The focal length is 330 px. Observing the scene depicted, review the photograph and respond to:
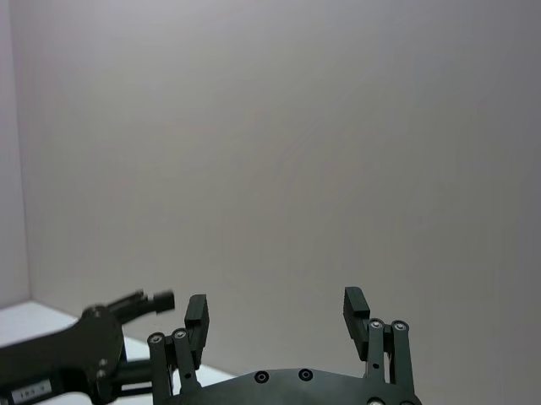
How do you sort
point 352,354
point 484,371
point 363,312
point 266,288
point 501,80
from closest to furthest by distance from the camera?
point 363,312 < point 501,80 < point 484,371 < point 352,354 < point 266,288

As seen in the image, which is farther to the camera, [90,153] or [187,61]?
[90,153]

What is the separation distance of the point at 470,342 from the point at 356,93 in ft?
0.94

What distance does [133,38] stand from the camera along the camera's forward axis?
0.54 meters

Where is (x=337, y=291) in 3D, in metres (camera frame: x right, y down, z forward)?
(0.084, 0.108, 0.404)

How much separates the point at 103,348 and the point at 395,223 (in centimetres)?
29.8

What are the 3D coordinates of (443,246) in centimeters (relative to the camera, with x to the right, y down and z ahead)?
(18.0, 4.5, 34.0)

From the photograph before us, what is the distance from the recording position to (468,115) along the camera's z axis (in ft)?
1.04

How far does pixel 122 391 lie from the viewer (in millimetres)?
228

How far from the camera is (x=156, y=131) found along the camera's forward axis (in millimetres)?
532

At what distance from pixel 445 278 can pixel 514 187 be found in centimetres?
10.8

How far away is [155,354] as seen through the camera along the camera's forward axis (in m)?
0.13

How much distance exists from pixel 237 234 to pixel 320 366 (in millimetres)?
204

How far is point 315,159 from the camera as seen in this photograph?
401 millimetres

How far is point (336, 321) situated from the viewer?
40.9 cm

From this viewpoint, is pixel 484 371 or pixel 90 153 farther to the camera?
pixel 90 153

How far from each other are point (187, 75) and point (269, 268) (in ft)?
1.00

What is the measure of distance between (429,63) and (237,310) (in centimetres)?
39.3

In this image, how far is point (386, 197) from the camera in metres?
0.36

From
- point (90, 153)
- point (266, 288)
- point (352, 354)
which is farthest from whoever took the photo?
point (90, 153)

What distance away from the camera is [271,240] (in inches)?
17.49

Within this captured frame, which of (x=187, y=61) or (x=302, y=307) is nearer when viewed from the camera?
(x=302, y=307)

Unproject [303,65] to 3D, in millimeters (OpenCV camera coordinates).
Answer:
(42, -164, 395)
